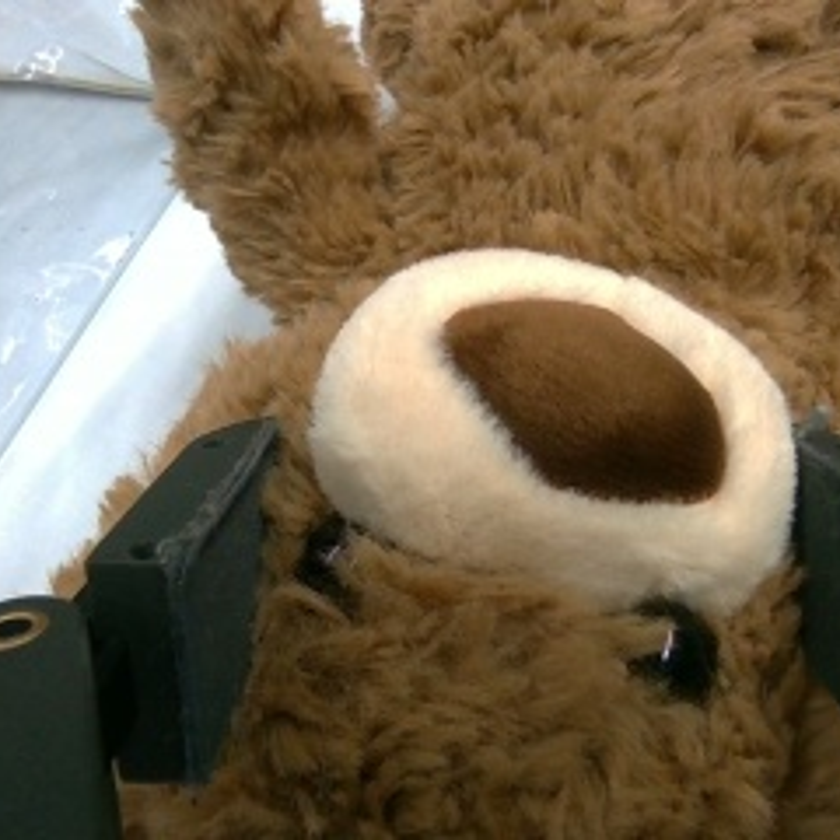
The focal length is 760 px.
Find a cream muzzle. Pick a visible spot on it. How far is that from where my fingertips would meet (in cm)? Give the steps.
Where the fingertips would meet: at (516, 470), depth ≈ 11.4 cm
Cream muzzle: at (428, 474), depth ≈ 8.4 cm
Forward = object depth − fingertip depth = 8.4 − 11.4 = -3.0 cm
Right of the fingertips ≈ -1.2 cm
Down from the fingertips ≈ -0.2 cm
Total distance = √(forward² + right² + down²) = √((-3.0)² + (-1.2)² + (-0.2)²) = 3.2 cm
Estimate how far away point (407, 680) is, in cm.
8.2
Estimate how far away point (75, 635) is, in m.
0.06
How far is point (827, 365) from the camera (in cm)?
12.3
